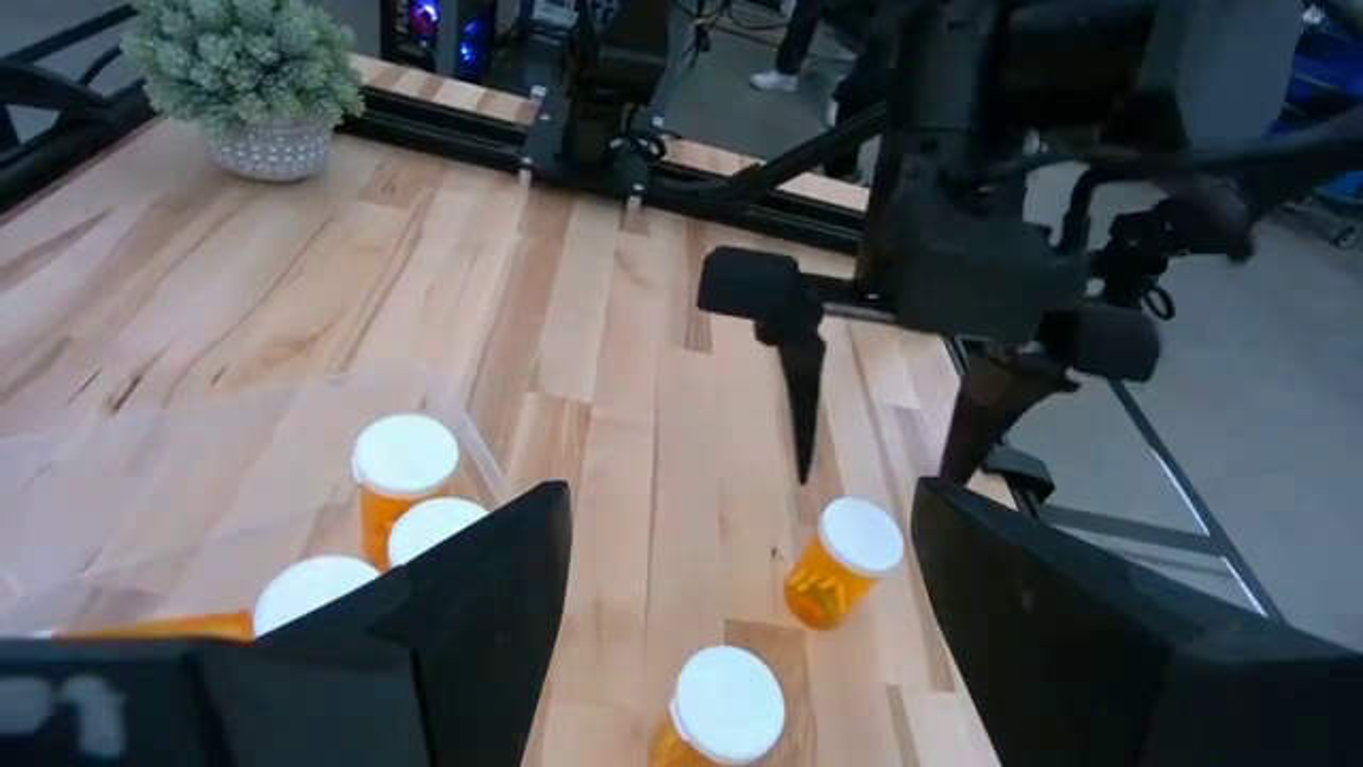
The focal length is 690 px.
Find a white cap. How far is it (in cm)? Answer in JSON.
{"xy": [405, 461], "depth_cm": 31.0}
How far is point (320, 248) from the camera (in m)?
0.514
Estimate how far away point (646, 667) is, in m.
0.344
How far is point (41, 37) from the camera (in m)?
2.239
